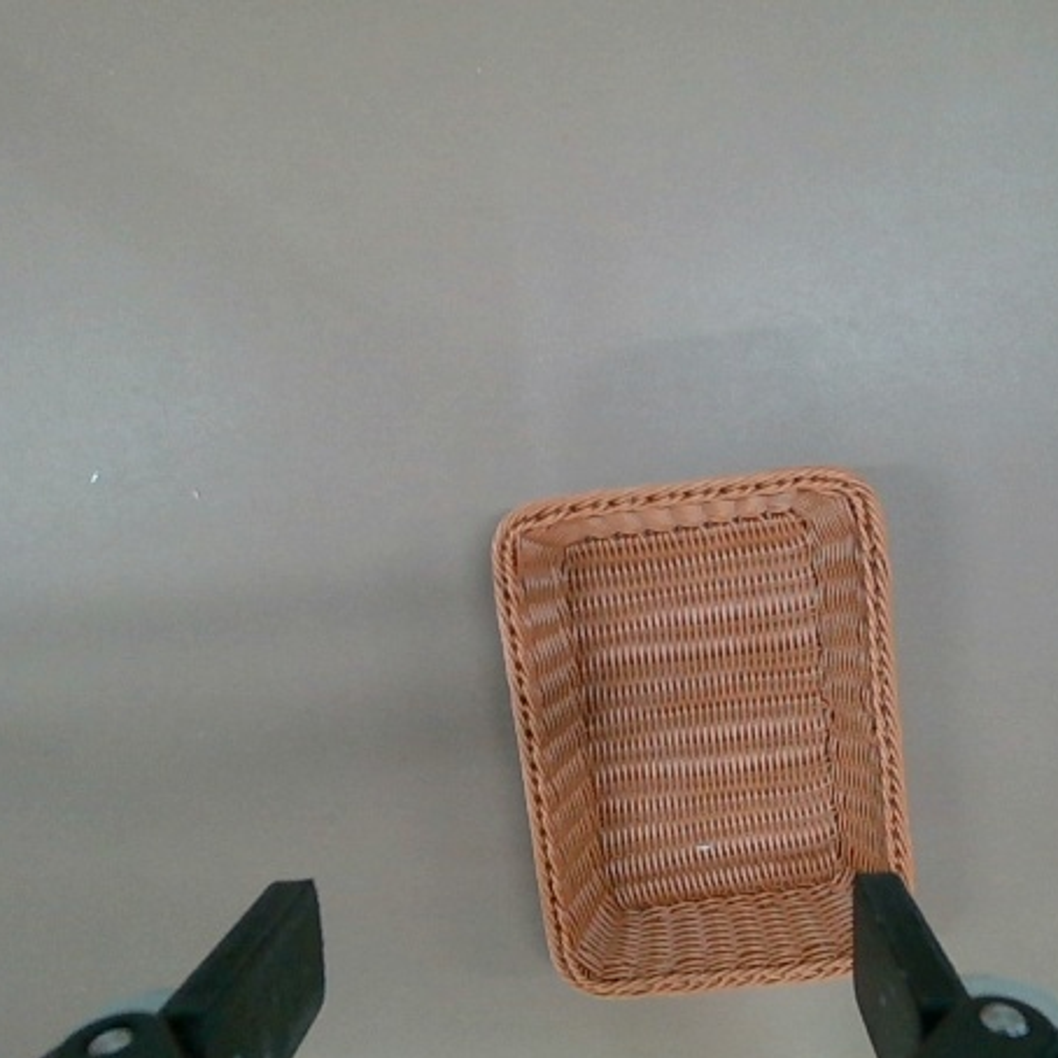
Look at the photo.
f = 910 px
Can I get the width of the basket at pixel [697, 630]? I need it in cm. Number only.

24.1

